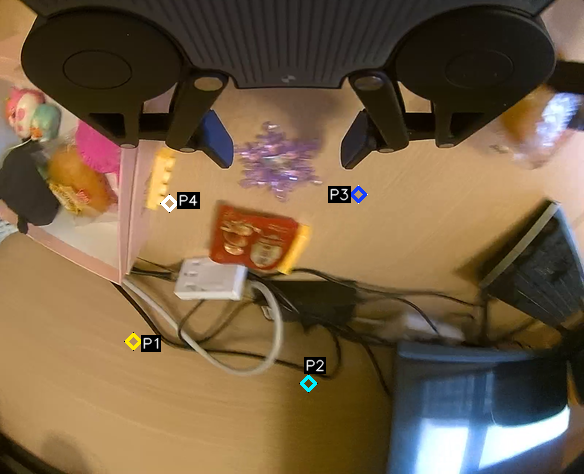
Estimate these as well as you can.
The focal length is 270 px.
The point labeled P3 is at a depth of 0.210 m.
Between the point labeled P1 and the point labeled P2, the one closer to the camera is the point labeled P1.
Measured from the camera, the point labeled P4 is 0.230 m away.
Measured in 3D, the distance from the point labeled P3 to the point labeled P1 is 0.266 m.
